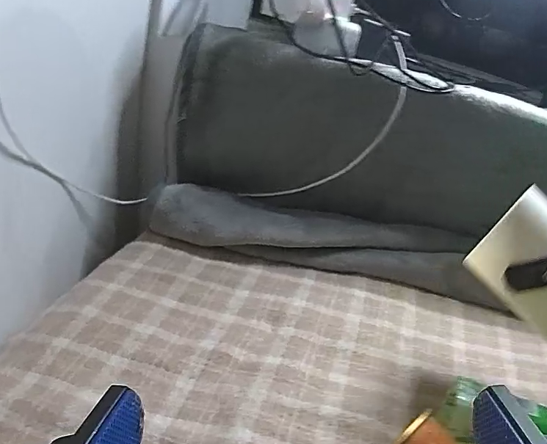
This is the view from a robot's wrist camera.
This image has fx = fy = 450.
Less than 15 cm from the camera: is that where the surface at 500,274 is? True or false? false
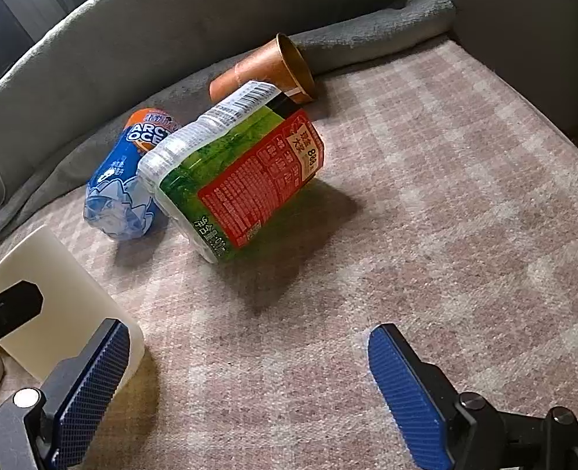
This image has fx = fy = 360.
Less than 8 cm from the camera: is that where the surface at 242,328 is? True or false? false
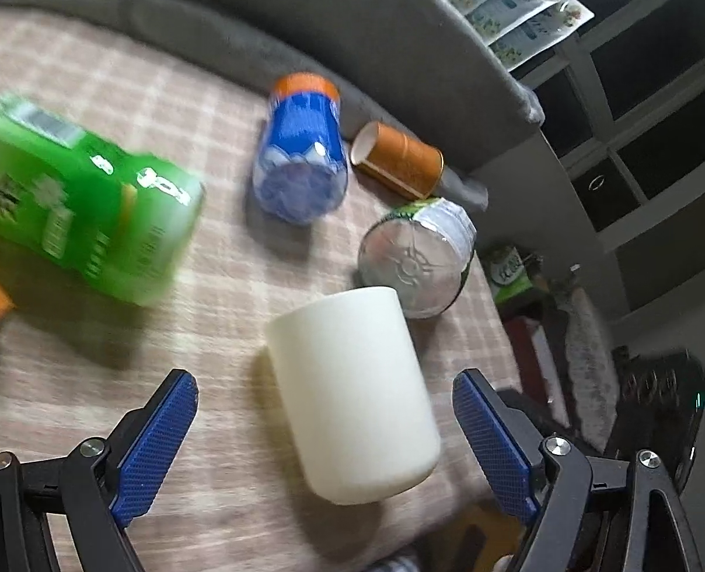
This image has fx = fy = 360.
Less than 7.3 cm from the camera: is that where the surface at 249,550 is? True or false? false
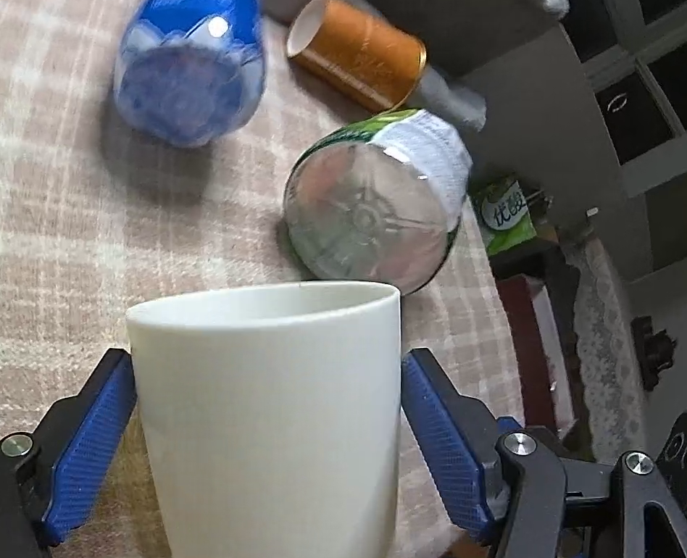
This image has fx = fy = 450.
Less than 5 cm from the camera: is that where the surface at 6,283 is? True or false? false
